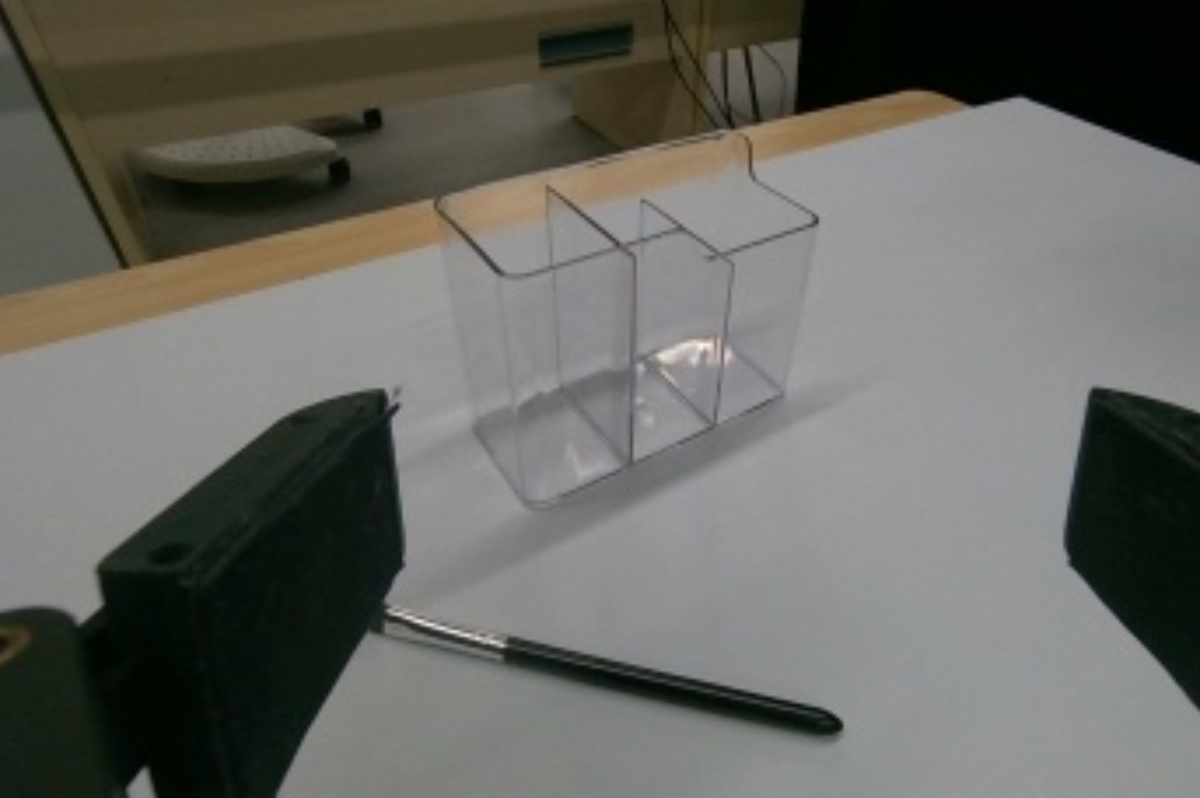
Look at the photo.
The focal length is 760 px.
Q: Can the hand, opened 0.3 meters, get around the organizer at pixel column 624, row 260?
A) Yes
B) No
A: A)
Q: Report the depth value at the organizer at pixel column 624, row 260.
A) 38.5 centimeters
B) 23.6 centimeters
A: B)
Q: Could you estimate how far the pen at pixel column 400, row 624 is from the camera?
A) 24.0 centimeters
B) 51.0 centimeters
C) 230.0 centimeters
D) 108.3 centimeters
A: A)
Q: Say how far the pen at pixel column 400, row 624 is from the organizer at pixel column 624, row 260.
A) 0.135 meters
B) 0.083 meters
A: A)
